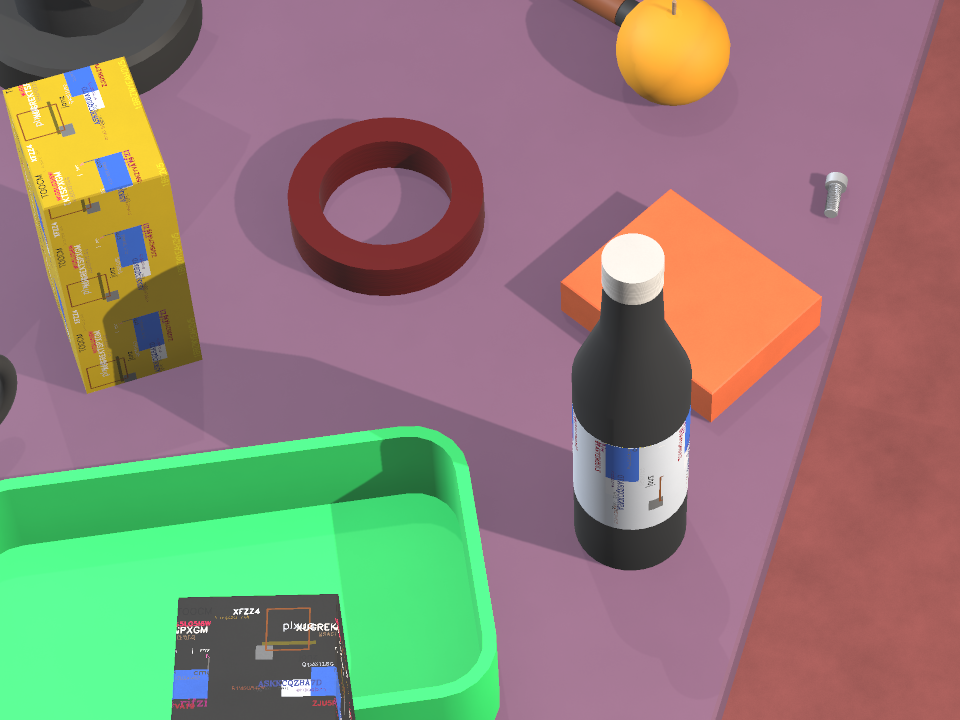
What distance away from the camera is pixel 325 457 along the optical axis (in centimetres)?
161.5

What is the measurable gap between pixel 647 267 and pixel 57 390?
1.341ft

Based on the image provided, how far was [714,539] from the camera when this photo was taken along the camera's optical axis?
163.3cm

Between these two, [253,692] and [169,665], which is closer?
[253,692]

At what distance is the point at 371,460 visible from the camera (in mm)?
1623

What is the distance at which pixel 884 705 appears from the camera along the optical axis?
2417mm

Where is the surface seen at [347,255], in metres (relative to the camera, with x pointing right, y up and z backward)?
(-0.074, 0.059, -1.723)

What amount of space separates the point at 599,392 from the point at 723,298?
0.671ft

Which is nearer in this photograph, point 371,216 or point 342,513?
point 342,513

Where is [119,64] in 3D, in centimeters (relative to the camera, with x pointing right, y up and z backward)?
(-19.1, 15.7, -162.6)

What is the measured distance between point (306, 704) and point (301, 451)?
280mm

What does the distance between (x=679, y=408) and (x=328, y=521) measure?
0.227m

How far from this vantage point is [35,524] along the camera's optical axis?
162.8 cm

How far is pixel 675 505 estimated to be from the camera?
159.1cm

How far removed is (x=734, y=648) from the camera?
1.594 m

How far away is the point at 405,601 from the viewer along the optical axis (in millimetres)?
1614

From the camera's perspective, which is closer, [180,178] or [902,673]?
[180,178]

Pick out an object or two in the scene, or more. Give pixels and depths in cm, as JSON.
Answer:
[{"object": "bottle", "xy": [631, 416], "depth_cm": 151.0}, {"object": "bolt", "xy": [834, 192], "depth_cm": 175.6}]
